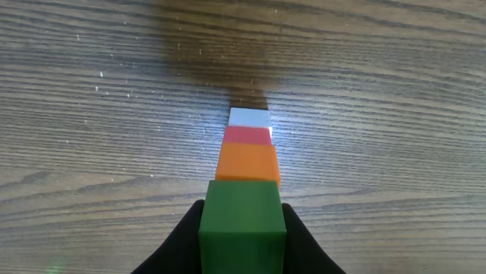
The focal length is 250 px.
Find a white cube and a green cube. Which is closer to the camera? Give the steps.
White cube: pixel (249, 118), depth: about 15.3 cm
Green cube: pixel (242, 227), depth: about 7.3 cm
Compare the depths: 7.3 < 15.3
Answer: green cube
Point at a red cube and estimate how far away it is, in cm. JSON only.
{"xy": [247, 136], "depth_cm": 12.6}
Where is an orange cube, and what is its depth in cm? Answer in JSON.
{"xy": [248, 161], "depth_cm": 10.5}
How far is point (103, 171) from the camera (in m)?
0.191
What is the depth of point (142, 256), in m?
0.239
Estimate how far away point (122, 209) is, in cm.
21.0
